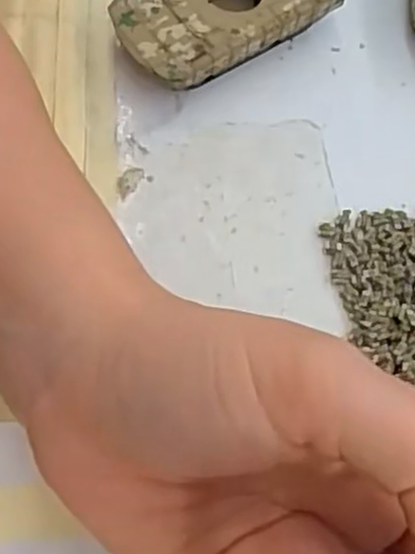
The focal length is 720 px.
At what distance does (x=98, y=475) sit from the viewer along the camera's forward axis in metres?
0.181

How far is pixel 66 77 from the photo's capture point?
0.942ft

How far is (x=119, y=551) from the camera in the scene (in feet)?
0.620

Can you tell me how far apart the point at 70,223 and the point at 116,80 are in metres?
0.125

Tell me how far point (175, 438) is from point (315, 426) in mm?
32

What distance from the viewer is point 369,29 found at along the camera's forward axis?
31.7 centimetres

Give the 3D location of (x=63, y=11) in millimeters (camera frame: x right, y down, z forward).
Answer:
(-63, -116, 299)

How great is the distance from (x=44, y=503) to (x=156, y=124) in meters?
0.144

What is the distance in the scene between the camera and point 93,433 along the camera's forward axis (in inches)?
6.76

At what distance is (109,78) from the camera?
11.66 inches

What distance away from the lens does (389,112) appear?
11.83 inches

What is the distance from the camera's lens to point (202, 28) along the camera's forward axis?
27.9 centimetres

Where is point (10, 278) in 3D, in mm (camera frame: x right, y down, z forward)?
(-51, 0, 186)

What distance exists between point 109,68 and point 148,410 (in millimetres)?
183

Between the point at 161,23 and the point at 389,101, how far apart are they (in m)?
0.104

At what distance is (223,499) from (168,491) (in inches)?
0.57

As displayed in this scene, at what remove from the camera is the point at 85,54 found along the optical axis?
294 mm

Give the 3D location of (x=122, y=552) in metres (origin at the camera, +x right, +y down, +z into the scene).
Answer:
(-0.021, 0.066, 0.189)
